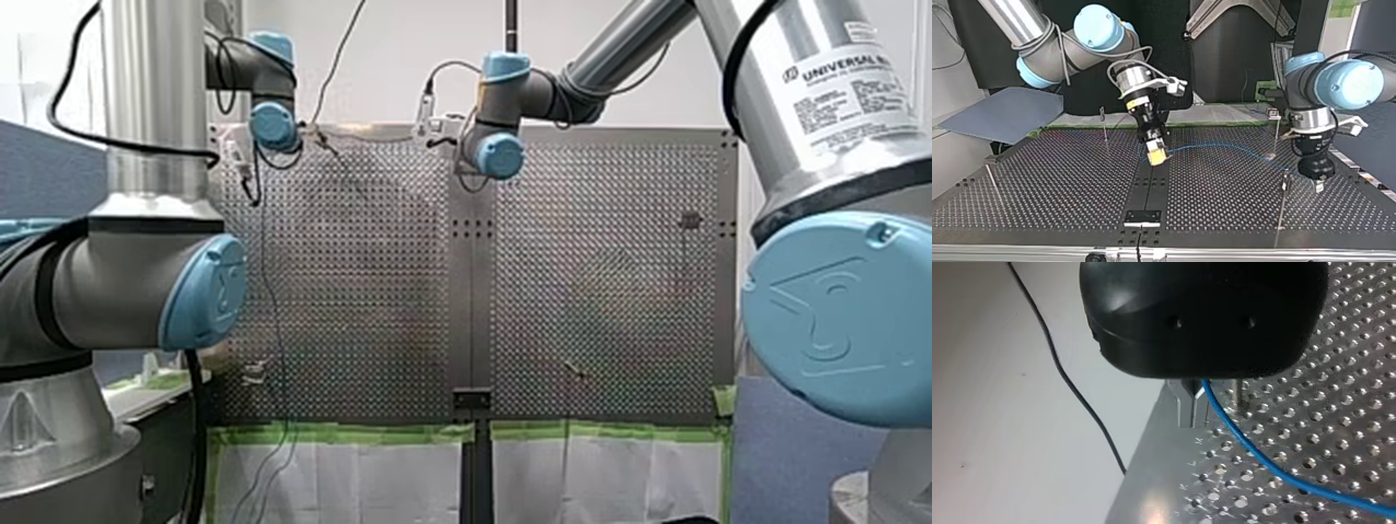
Operator: Please compare pixel x=1359, y=414 and pixel x=1338, y=505 and say which is nearer to the camera. Answer in a sentence.
Robot: Pixel x=1338, y=505 is nearer the lens.
Operator: How far back from the lens is pixel x=1243, y=473? [m] Answer in a sentence.
Robot: It's roughly 0.248m from the lens.
Operator: Find the depth of pixel x=1202, y=490. [m] Answer in a sentence.
Robot: That's 0.248m.
Operator: How far from the camera would you say pixel x=1289, y=492 is? [m] Tell me briefly.
Robot: Maybe 0.234m.
Operator: How far does pixel x=1369, y=382 lie from the point of view of this shot? [m] Tell me briefly.
Robot: Roughly 0.268m from the viewpoint.
